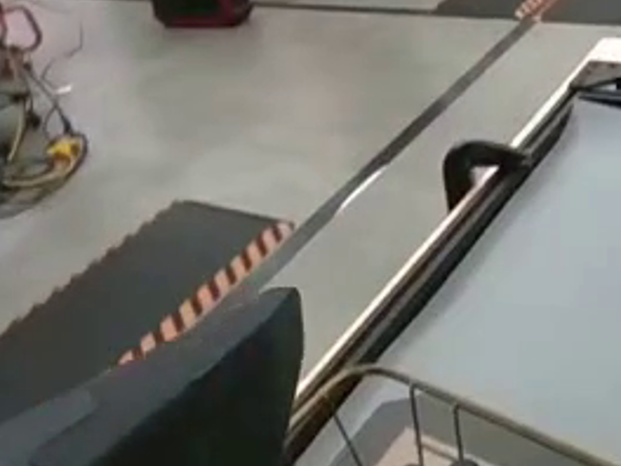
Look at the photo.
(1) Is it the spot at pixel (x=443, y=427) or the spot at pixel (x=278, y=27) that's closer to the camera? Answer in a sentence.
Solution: It looks like the spot at pixel (x=443, y=427) is nearer.
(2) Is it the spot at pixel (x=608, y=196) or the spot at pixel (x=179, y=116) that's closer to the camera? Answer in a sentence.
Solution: It looks like the spot at pixel (x=608, y=196) is nearer.
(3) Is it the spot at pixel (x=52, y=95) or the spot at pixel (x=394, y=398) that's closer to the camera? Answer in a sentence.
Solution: It looks like the spot at pixel (x=394, y=398) is nearer.
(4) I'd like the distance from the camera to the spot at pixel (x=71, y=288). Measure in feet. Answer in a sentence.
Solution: It's about 7.6ft away.
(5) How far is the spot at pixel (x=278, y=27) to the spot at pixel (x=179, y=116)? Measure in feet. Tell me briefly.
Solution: Somewhere around 2.7ft.
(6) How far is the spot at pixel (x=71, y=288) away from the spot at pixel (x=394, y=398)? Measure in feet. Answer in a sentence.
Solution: My estimate is 6.3ft.
